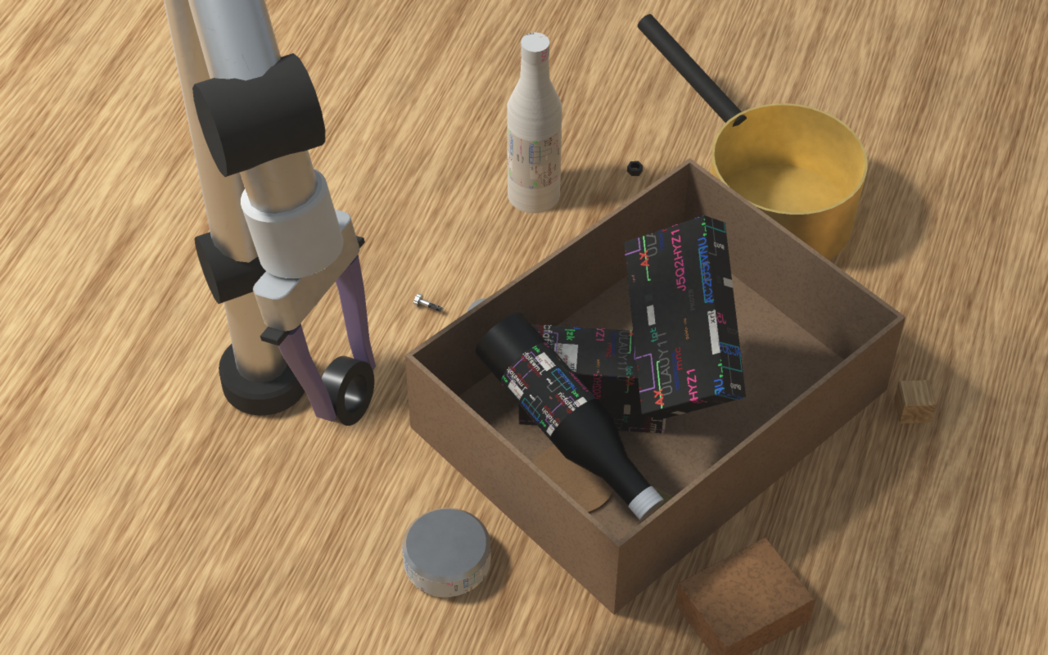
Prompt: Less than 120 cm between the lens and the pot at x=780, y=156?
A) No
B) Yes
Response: A

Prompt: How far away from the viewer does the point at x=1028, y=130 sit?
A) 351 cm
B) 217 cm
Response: B

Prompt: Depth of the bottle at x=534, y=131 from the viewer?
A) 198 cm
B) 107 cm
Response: A

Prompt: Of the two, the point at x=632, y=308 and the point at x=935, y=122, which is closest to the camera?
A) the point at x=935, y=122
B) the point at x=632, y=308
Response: B

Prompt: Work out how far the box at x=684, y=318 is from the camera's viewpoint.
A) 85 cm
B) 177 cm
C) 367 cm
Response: B

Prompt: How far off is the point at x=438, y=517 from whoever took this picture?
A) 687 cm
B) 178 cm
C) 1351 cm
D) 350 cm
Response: B

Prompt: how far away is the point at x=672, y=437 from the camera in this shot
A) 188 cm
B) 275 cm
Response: A

